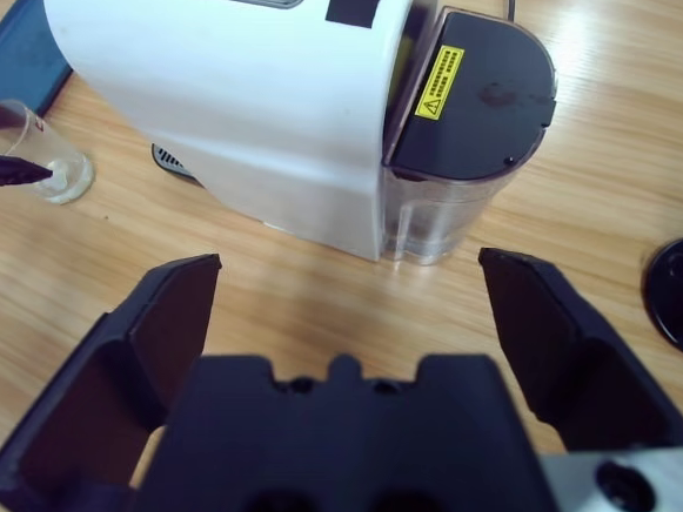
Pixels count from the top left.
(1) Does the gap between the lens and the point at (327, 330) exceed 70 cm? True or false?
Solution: False
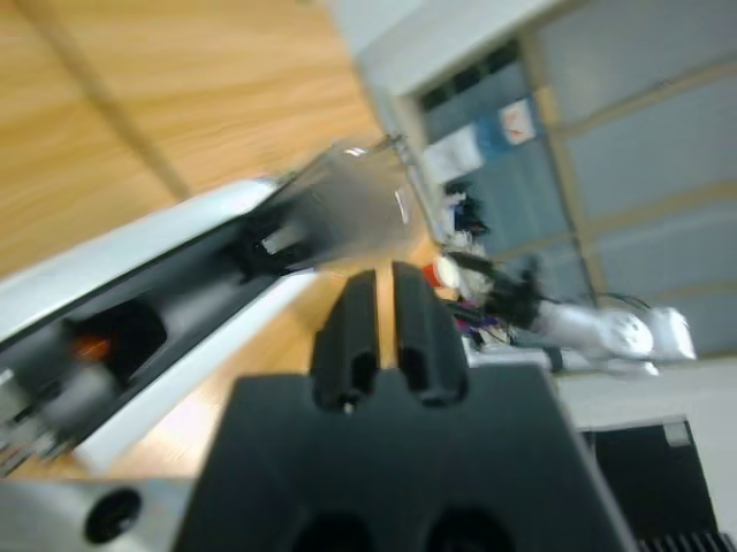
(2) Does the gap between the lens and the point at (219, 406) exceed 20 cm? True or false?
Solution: True
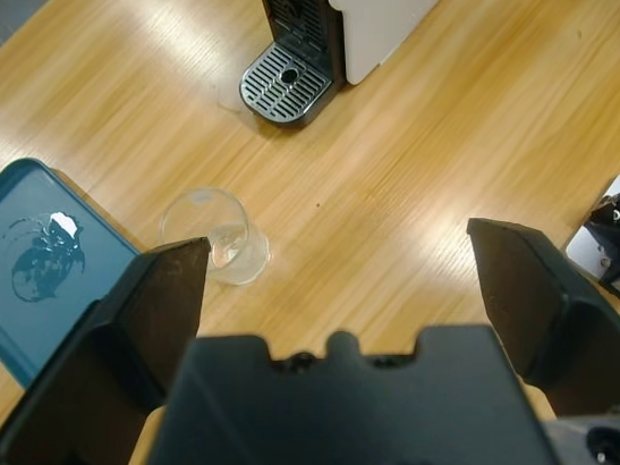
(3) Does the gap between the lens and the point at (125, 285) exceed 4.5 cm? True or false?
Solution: True
